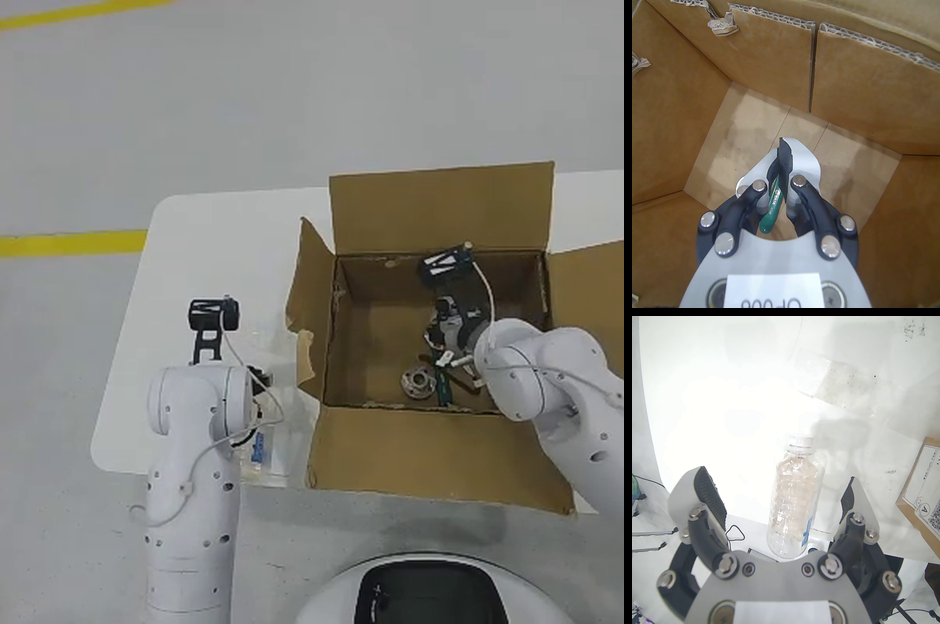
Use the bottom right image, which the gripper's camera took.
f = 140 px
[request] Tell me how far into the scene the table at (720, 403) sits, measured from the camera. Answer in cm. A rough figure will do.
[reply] Its depth is about 21 centimetres.
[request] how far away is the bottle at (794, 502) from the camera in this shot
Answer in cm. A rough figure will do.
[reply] I'd say 18 centimetres.
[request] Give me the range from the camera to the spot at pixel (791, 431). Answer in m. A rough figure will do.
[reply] Roughly 0.20 metres.
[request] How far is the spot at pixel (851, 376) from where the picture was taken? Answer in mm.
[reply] Somewhere near 167 millimetres.
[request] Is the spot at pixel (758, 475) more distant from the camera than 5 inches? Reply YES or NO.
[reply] YES.
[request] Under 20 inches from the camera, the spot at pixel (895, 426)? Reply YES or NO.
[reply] YES.
